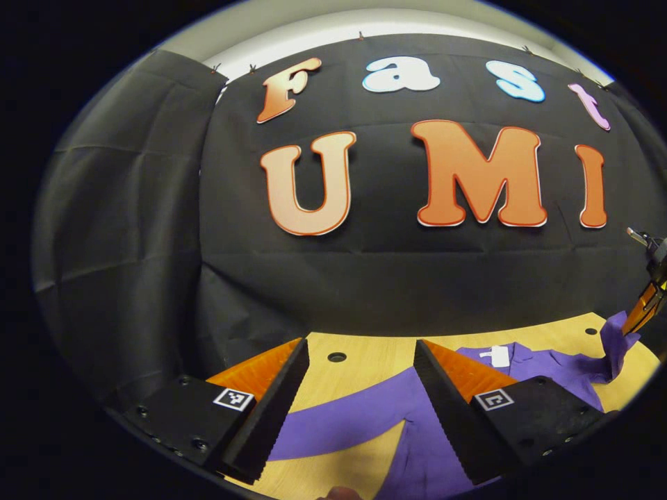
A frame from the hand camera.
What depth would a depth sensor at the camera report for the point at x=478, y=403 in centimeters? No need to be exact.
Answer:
Approx. 5cm.
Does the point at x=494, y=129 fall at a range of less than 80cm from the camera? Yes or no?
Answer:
Yes.
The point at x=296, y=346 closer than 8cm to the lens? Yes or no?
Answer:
No.
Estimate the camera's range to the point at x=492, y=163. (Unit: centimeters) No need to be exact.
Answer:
Approx. 43cm.
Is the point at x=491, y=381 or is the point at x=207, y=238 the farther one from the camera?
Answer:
The point at x=207, y=238.
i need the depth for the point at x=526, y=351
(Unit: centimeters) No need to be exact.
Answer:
Approx. 38cm.
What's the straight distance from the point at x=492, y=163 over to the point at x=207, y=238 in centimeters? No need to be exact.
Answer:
Approx. 106cm.
